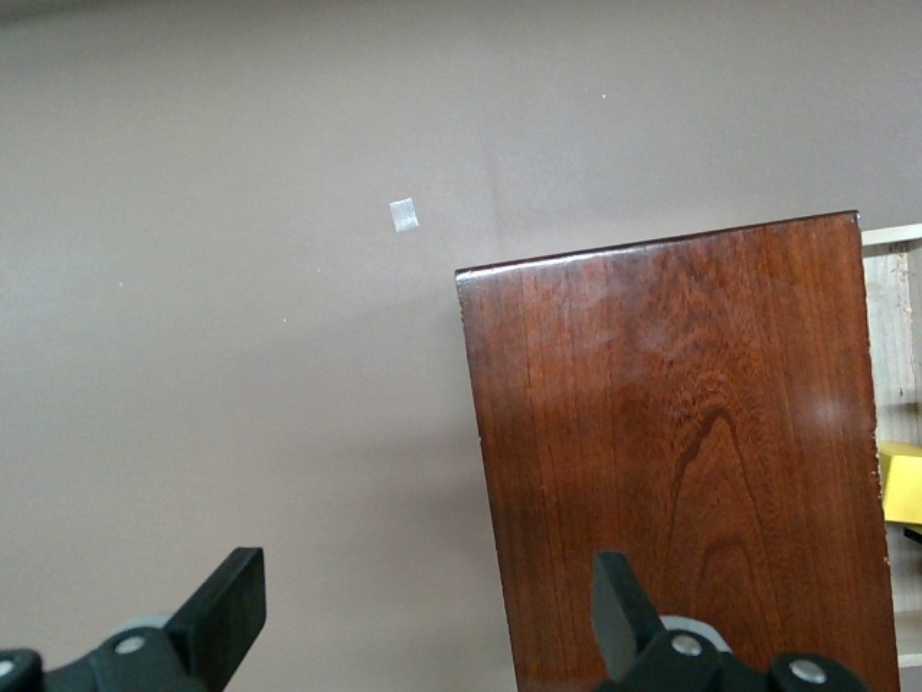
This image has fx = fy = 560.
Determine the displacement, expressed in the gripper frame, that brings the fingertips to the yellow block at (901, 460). right by 32.1 cm, down by 3.5 cm, forward by 22.9 cm
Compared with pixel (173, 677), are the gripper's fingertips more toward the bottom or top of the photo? top
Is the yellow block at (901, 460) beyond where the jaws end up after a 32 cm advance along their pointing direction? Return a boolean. false
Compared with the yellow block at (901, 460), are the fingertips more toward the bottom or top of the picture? bottom
